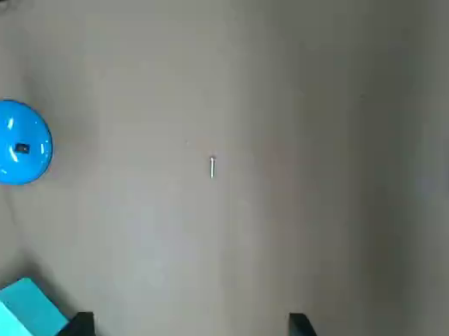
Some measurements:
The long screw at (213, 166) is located 0.435 m from the end effector's fingertips.
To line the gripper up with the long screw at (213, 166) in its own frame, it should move 0.005 m to the right and 0.072 m up.
